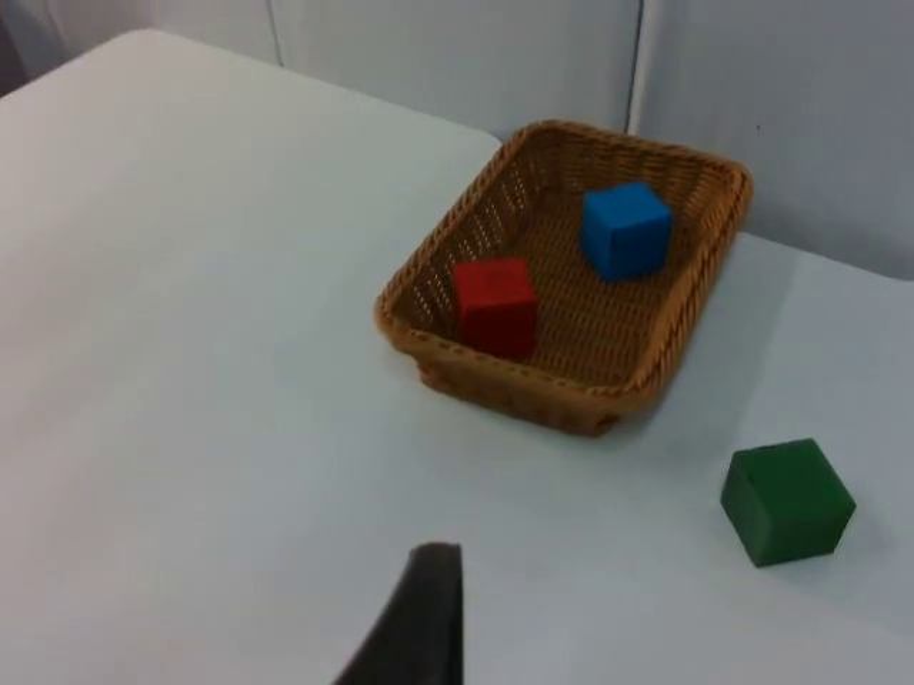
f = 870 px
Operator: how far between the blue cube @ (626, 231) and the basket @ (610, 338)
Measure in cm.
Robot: 8.0 centimeters
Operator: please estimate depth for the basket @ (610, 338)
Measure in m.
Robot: 0.622 meters
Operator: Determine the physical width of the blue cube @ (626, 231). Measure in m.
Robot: 0.067 meters
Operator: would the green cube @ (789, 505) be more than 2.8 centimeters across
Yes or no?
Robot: yes
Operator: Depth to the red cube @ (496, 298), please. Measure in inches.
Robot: 22.7 inches
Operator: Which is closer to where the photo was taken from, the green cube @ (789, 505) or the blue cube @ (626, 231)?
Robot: the green cube
